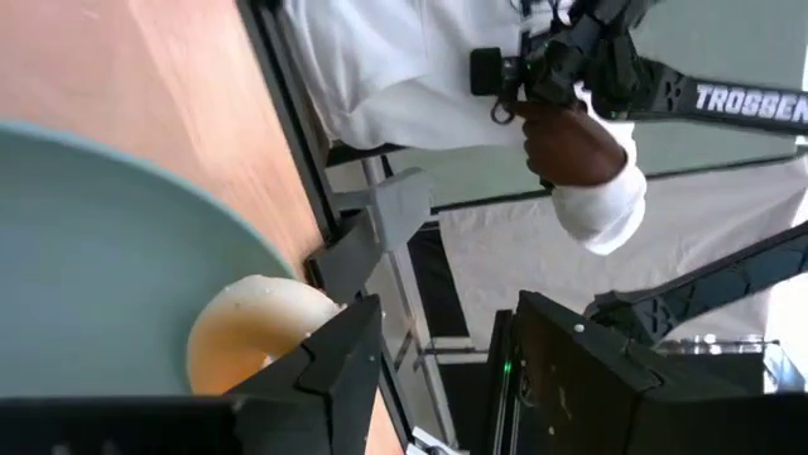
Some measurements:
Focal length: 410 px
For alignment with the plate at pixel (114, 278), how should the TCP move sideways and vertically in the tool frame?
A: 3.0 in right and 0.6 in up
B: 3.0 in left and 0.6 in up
B

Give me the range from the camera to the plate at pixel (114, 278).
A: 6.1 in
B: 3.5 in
B

